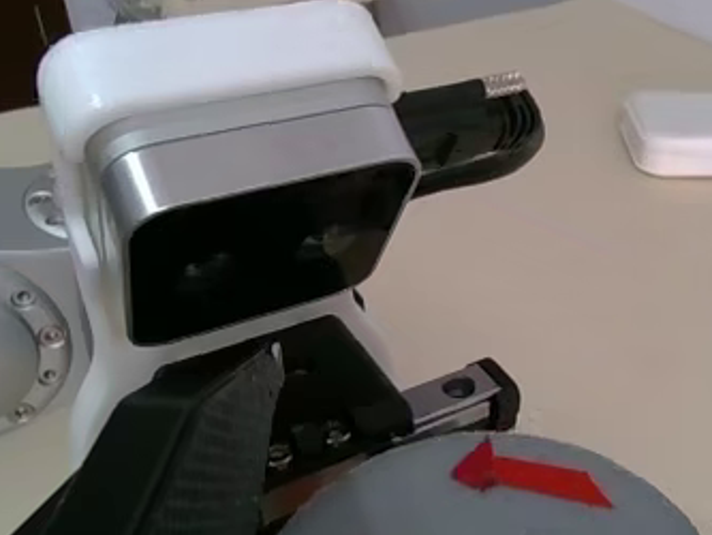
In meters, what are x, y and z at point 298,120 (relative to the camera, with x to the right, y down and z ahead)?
(-0.007, -0.018, 0.110)

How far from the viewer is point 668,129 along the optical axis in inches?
20.89

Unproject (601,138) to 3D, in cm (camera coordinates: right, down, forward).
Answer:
(17.6, -9.2, 58.8)

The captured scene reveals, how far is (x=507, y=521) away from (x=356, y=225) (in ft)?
0.153

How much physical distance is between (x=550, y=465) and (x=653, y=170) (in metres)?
0.468

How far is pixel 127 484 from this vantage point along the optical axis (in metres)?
0.069

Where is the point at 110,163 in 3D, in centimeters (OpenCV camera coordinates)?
(-2.9, -1.2, 10.3)

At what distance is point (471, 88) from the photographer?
14.7 centimetres

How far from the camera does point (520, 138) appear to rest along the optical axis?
15.1 cm

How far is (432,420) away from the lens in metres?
0.158

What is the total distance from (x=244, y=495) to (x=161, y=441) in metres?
0.021

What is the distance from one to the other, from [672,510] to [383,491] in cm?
3.5

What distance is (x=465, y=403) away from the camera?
6.38 inches

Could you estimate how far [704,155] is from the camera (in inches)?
20.29

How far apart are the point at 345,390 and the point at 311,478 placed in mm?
17

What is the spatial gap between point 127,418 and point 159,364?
0.062m

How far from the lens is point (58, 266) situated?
18.7cm

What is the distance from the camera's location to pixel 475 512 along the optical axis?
0.094 metres
